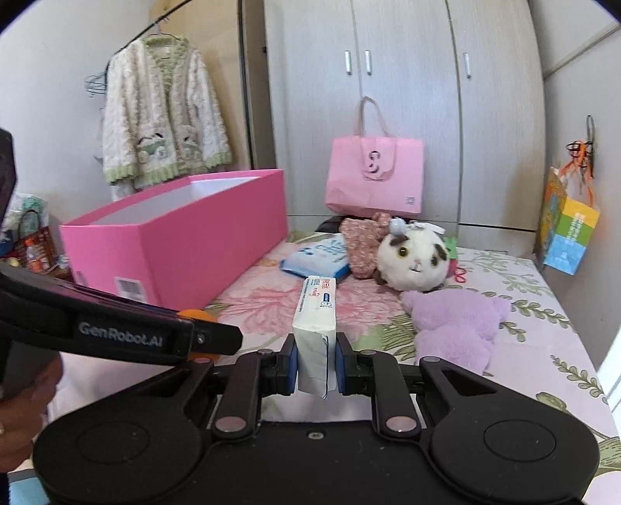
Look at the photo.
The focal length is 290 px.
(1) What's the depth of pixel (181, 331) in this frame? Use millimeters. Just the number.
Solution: 103
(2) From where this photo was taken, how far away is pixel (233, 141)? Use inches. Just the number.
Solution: 47.6
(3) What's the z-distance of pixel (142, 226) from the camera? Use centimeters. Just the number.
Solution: 20.2
